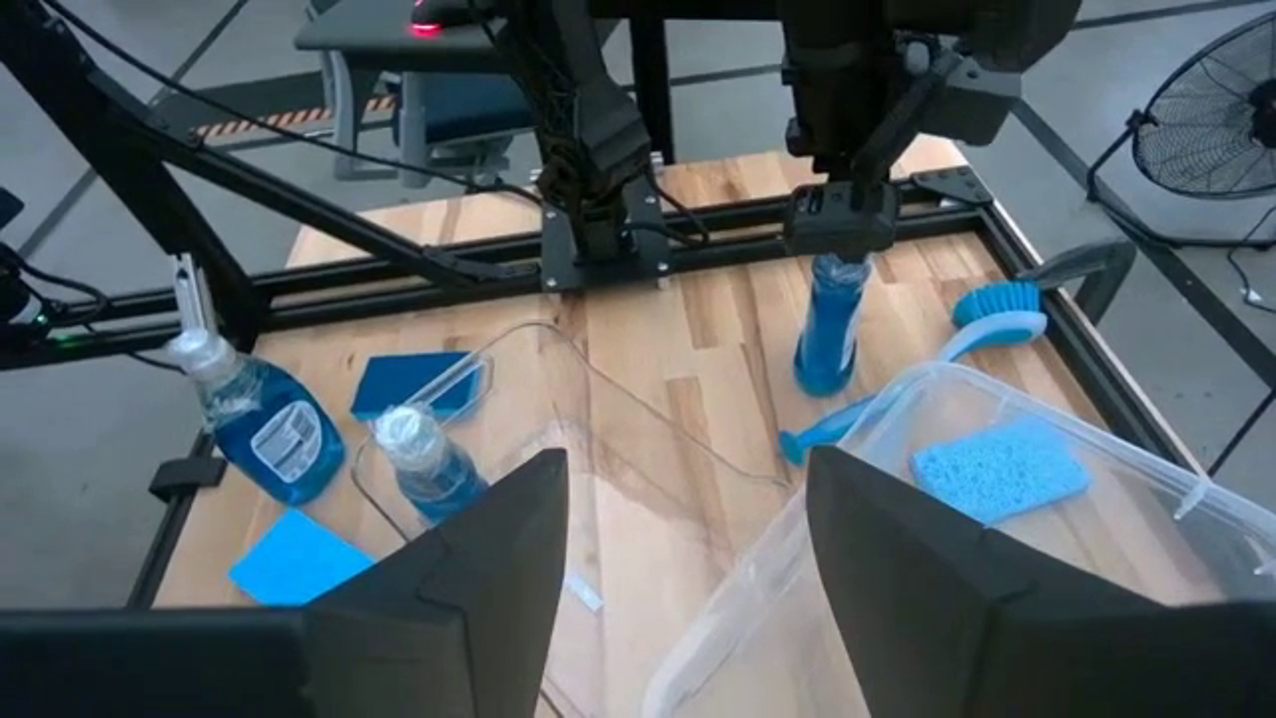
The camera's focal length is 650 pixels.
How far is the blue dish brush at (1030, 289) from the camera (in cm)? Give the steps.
Real size ~ 16.5 cm
Edge pixels: (953, 322), (1133, 246)
Size in the image = sqrt((1133 - 953)**2 + (322 - 246)**2) = 195 px
Depth = focal length * real size / size in the image = 650 * 16.5 / 195 = 55.0 cm
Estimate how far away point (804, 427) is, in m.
0.509
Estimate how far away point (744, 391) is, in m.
0.539
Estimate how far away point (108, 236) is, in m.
2.365
